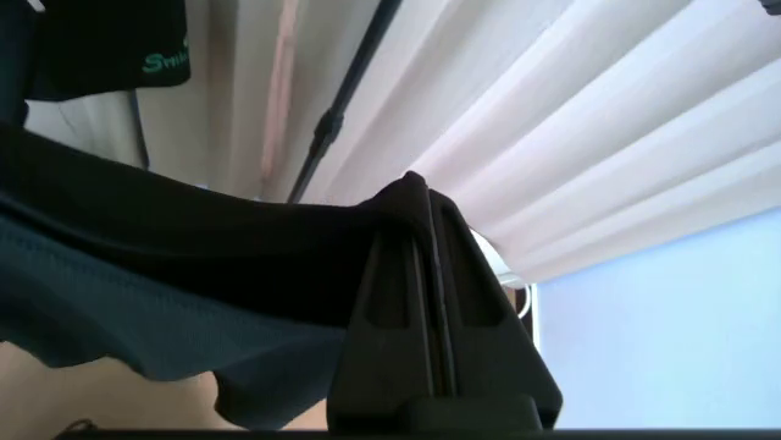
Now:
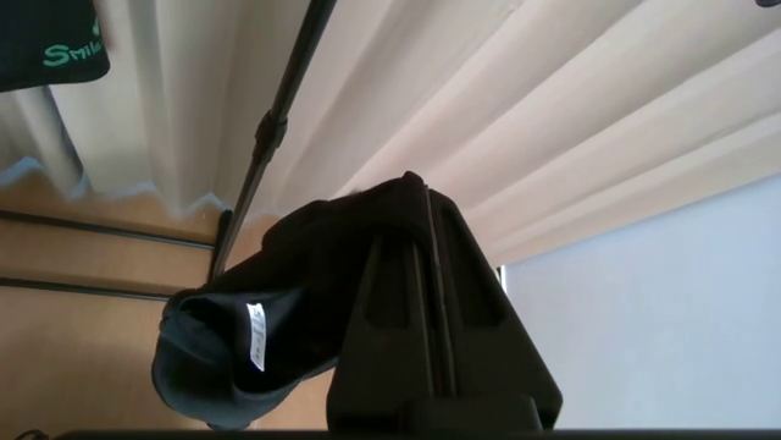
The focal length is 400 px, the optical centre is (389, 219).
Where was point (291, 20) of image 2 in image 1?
[348, 35]
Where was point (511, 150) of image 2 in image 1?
[544, 162]
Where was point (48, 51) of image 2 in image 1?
[147, 59]
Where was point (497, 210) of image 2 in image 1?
[529, 223]
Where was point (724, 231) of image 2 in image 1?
[763, 249]
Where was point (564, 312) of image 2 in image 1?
[596, 330]
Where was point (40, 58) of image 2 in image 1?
[141, 64]
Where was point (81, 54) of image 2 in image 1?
[171, 62]
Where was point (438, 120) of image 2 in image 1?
[475, 130]
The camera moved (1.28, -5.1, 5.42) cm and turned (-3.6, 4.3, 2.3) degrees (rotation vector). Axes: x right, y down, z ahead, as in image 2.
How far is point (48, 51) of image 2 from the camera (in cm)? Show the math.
Match in image 1: (147, 59)
Lens distortion: too large to triangulate
Depth ≈ 50.3 cm
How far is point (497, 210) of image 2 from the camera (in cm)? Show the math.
Match in image 1: (529, 223)
Lens distortion: small
Without the rotation = (529, 223) rotated by (3.6, -4.3, -2.3) degrees = (496, 193)
Parallax in y = 193 - 210 = -17 px
Pixels from centre = 193 - 219 = -26 px
Depth = (focal length · move down - pixels from centre · move ahead) / parallax = (400 · (-5.1) - (-26) · 5.42) / (-17) = (-2040 - (-140.92)) / (-17) = -1899.08 / (-17) = 111.7 cm
